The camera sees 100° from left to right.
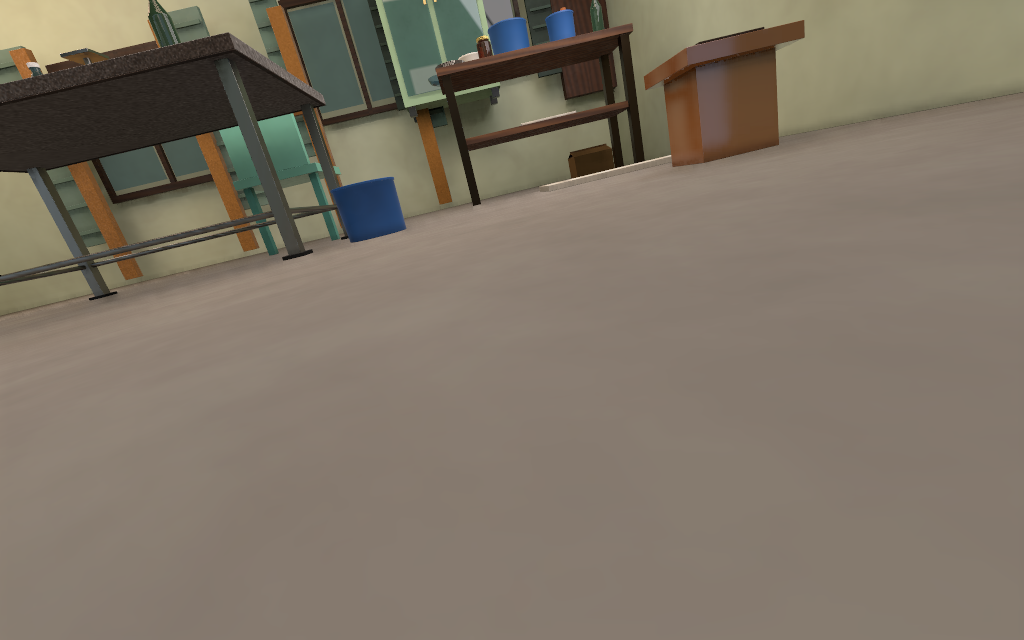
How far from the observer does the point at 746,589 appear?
0.263 ft

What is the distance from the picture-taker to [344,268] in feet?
2.741

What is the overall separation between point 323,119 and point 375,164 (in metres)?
0.559

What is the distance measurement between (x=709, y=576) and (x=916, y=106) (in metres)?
2.076

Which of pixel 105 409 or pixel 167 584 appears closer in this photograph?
pixel 167 584

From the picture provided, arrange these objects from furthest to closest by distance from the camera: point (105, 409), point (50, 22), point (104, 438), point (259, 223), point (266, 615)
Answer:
point (50, 22), point (259, 223), point (105, 409), point (104, 438), point (266, 615)

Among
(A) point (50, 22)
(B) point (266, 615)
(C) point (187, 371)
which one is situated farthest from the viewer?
(A) point (50, 22)

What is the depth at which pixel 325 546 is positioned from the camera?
11.7cm

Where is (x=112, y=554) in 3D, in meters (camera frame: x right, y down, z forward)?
(-0.126, 0.074, 0.135)

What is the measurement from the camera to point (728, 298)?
0.729ft

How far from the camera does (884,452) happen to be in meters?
0.103

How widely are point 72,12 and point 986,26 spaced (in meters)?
5.771

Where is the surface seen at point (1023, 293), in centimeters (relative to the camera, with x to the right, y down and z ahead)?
(19.0, -1.0, 15.9)

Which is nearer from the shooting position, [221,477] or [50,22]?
[221,477]

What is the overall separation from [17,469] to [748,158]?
4.658 ft

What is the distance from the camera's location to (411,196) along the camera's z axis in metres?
4.198

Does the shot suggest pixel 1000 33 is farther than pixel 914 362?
Yes

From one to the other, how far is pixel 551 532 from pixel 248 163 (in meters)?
3.028

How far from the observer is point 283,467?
162mm

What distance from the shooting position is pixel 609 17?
375.4 centimetres

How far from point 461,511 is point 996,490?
0.387 feet

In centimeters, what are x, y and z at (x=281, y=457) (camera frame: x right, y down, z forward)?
(-9.1, 5.4, 17.0)

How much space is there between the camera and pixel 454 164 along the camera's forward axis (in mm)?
4152
